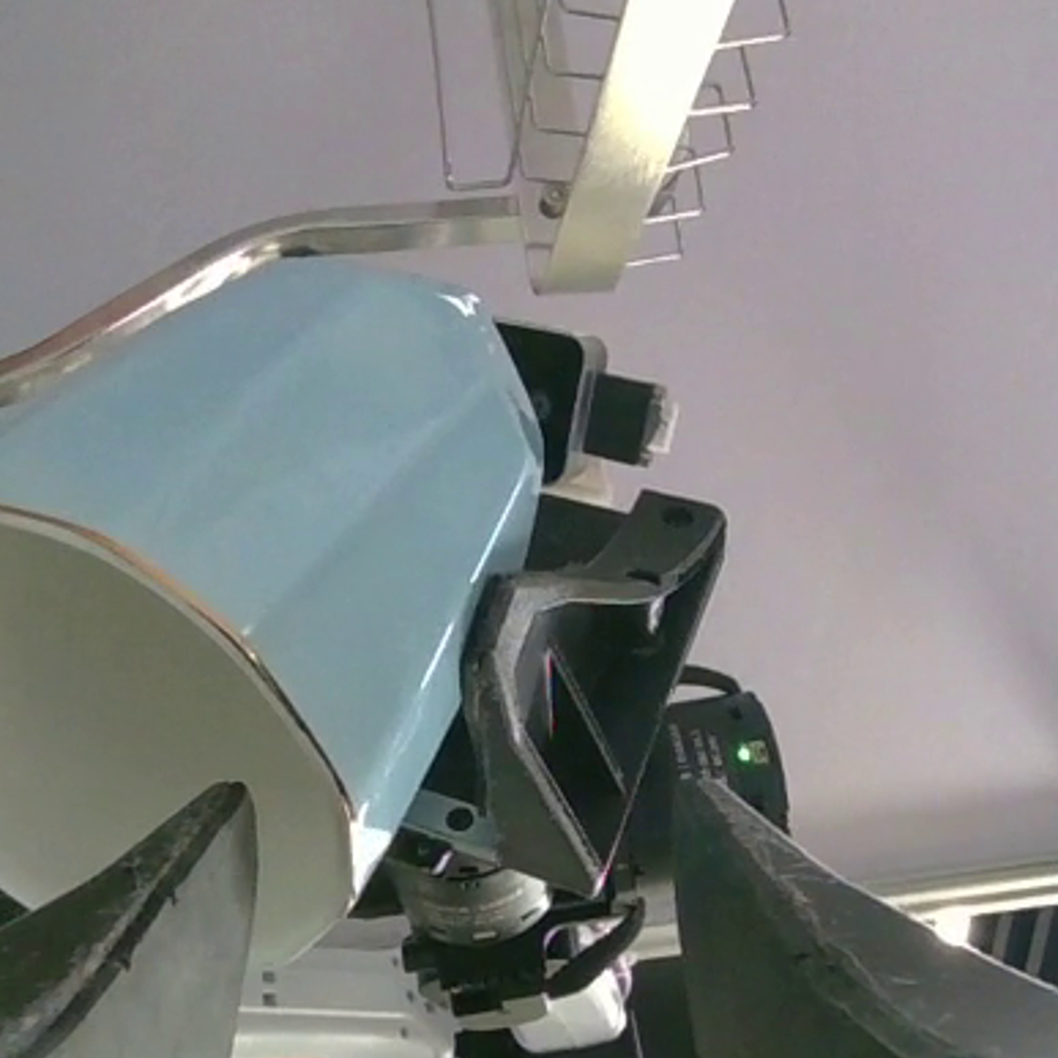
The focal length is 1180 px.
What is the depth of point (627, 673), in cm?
25.4
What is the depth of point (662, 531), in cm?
26.9
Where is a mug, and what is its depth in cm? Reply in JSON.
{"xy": [252, 466], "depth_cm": 14.9}
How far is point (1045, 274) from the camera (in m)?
0.764
